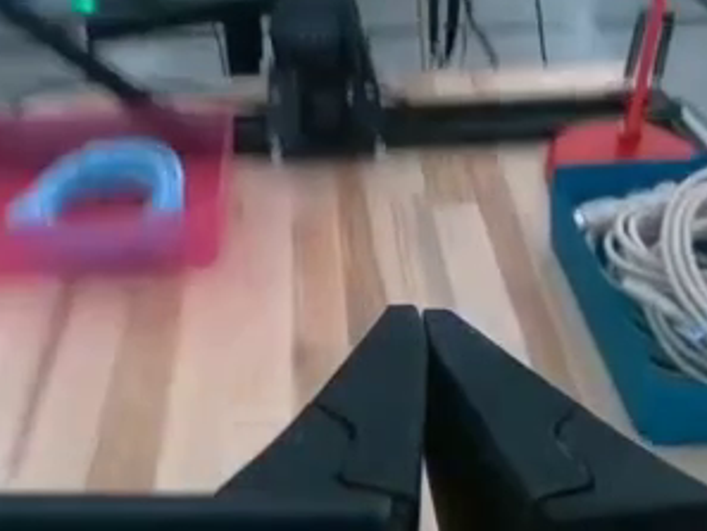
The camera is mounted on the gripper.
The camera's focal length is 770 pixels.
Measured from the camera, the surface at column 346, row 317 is 0.621 m away.
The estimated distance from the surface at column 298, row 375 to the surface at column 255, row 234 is 0.178 m.
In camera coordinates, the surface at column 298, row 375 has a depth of 0.574 m.
